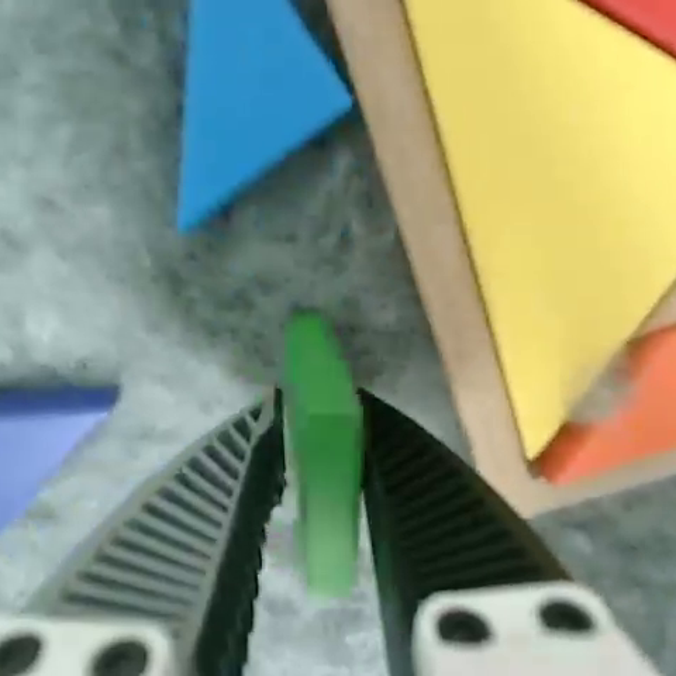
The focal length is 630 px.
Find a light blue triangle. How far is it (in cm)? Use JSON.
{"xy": [265, 90], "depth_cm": 9.2}
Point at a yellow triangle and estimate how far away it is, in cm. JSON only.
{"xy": [597, 158], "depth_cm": 9.8}
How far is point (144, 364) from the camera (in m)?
0.120
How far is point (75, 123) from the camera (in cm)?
10.0
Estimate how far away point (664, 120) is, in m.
0.096
